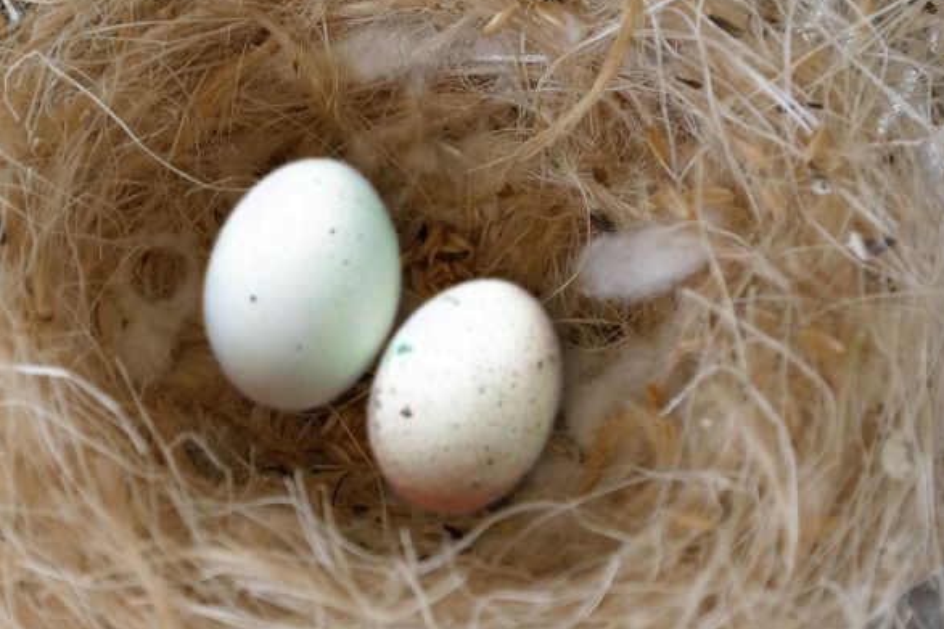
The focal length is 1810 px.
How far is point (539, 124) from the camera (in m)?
0.130
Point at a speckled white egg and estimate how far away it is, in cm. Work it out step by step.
Location: (303, 285)
Edge pixels: (274, 407), (333, 160)
Span in pixels = sqrt((333 - 274)**2 + (407 - 160)**2) = 254 px
True span ~ 1.8 cm
Depth = focal length * true span / span in pixels = 1810 * 1.8 / 254 = 12.8 cm
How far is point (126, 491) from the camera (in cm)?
11.2
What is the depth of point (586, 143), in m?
0.128
